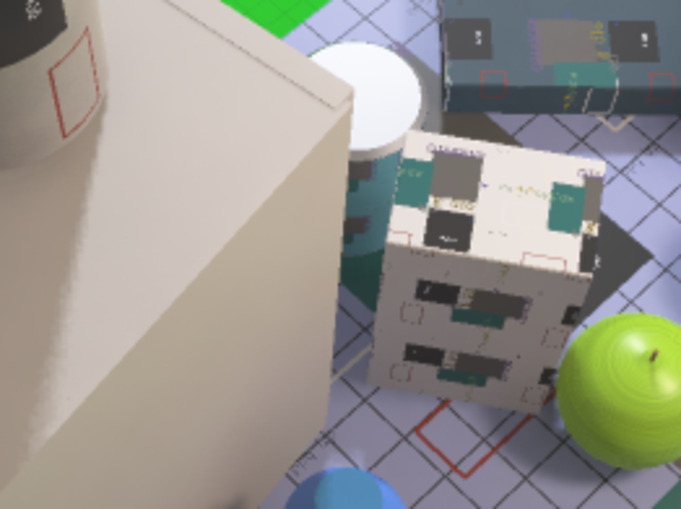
How far from the camera would you say the spot at pixel (x=419, y=294) is? Reply in plain English.
I'd say 0.745 metres.
The spot at pixel (x=302, y=372) nearer to the lens than the spot at pixel (x=508, y=27)?
Yes
Camera-to-spot at pixel (x=406, y=468) range? Reply in plain English.
I'd estimate 0.826 metres.
The spot at pixel (x=128, y=27) to the spot at pixel (x=508, y=27), how far? Reply in plain English.
Roughly 0.396 metres in a straight line.
